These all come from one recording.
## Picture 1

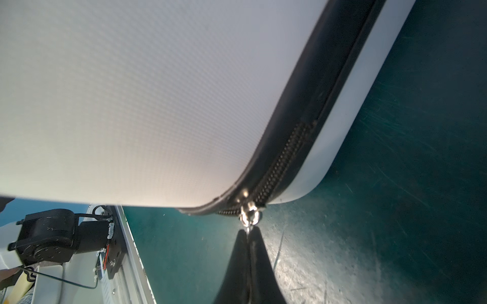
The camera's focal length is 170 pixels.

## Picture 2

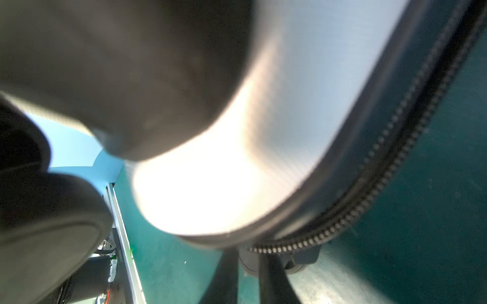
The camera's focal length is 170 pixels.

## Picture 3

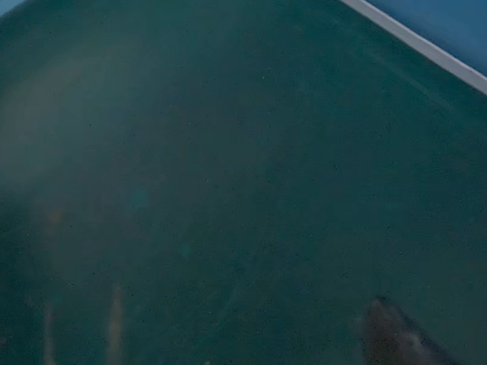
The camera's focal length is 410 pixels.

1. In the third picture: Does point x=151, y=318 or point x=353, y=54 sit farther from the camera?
point x=353, y=54
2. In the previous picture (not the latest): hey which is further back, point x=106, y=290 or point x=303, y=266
point x=106, y=290
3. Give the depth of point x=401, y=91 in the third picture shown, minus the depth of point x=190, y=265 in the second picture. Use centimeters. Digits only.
8.6
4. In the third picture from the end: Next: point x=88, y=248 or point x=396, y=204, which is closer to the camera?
point x=396, y=204
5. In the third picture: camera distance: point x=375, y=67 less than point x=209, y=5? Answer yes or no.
yes
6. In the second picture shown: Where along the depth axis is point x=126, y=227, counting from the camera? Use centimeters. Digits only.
39.2
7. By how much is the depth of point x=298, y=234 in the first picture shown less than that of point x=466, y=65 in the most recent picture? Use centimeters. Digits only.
18.5
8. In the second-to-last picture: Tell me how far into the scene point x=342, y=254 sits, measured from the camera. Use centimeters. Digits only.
13.1
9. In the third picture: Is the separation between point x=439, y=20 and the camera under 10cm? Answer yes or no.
no
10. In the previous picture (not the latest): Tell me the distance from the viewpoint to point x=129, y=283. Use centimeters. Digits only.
30.5
